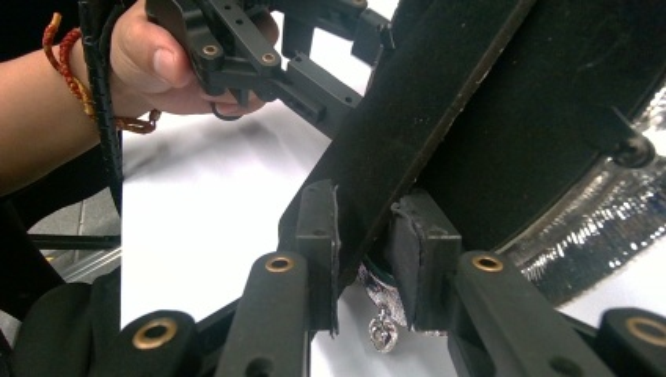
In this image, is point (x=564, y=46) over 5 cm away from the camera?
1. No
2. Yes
2. Yes
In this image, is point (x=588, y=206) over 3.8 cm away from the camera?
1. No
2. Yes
2. Yes
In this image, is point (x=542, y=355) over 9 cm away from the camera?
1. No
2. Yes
1. No
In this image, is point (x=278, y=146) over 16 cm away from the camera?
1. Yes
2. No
1. Yes
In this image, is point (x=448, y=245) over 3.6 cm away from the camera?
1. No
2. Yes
2. Yes
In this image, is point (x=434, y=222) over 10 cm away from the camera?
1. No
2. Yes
1. No
